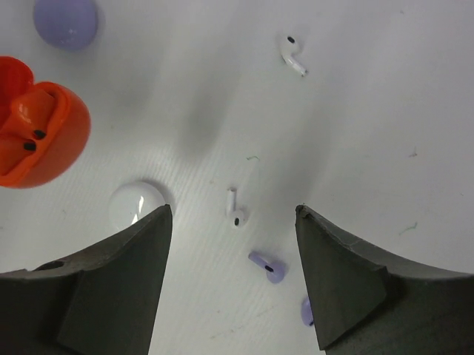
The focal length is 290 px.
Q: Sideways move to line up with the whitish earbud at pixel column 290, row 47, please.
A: Right: 1.7 in
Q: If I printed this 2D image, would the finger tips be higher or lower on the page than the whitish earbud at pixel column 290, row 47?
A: Lower
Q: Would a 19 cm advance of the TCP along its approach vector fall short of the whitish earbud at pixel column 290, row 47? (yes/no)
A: No
